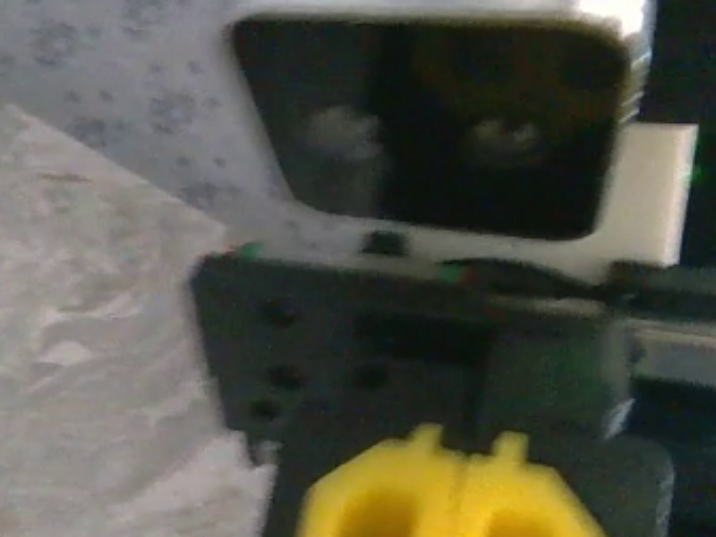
The surface at (203,469): less than 90 centimetres from camera?
=> Yes
The surface at (337,373): less than 7 centimetres from camera?
=> No
The surface at (269,207): less than 170 centimetres from camera?
=> Yes
The surface at (702,150): less than 41 centimetres from camera?
=> Yes
The surface at (175,82): less than 90 centimetres from camera?
=> Yes
The surface at (416,105): less than 21 centimetres from camera?
=> Yes
Tell me how far into the scene the surface at (469,131) sits, measured from the camera. Give it in centimetres. Round it. Spell it out.
=> Ten centimetres
How far is the surface at (702,150) from the surface at (337,373) (centimetres)? Round it. Spell it out.
=> Fourteen centimetres
